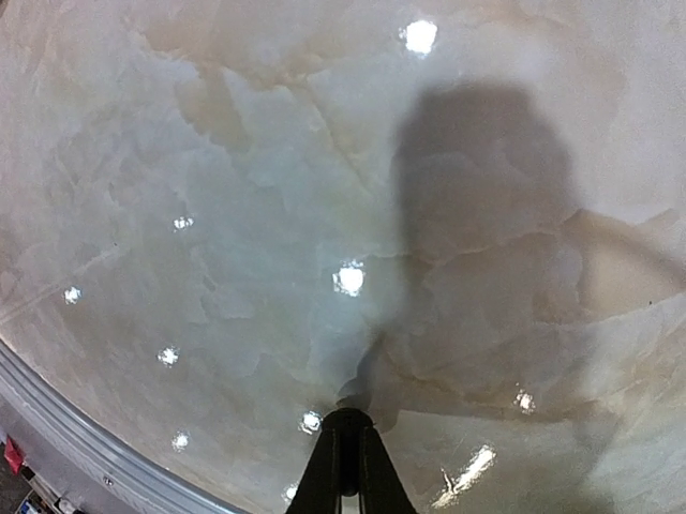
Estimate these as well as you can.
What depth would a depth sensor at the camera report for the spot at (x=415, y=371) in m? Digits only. 0.098
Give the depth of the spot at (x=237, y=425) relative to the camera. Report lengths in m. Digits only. 0.131
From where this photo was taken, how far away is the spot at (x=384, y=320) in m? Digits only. 0.094
